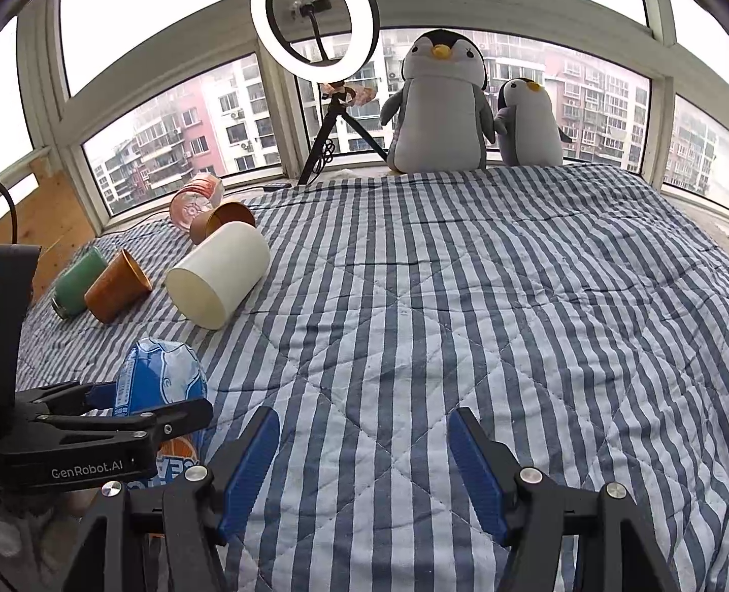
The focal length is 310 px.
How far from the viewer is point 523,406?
17.7cm

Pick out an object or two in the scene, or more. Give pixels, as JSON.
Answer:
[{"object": "ring-light tripod", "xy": [321, 79]}]

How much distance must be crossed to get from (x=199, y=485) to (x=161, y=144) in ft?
2.89

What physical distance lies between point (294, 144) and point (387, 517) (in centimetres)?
66.2

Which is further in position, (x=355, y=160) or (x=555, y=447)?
(x=355, y=160)

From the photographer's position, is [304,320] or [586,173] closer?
[304,320]

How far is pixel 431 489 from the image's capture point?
148mm

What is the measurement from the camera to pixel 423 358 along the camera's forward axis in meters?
0.22

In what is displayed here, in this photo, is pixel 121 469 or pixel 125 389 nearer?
pixel 121 469

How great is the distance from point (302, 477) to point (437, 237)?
0.924 feet

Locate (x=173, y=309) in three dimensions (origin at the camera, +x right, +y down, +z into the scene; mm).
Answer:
(-222, 11, 318)

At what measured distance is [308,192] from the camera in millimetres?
511

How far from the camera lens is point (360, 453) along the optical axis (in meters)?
0.17

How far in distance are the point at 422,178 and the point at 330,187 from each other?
15.1cm

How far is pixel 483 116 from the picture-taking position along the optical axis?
1.535 ft

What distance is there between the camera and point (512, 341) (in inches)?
8.63

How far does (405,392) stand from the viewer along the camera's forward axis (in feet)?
0.66

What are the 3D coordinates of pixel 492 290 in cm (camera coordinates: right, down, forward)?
(11.5, -0.7, 26.8)
